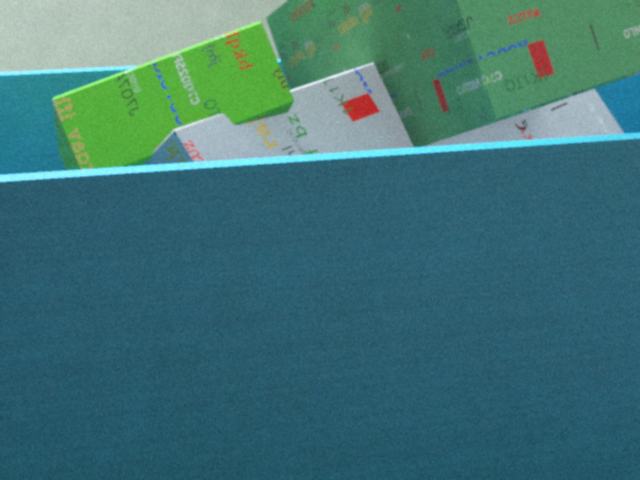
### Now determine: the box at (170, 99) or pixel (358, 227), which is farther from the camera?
the box at (170, 99)

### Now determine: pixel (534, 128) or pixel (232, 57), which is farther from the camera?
pixel (534, 128)

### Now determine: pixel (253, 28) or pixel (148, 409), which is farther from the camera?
pixel (253, 28)

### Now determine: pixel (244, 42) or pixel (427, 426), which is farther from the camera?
pixel (244, 42)

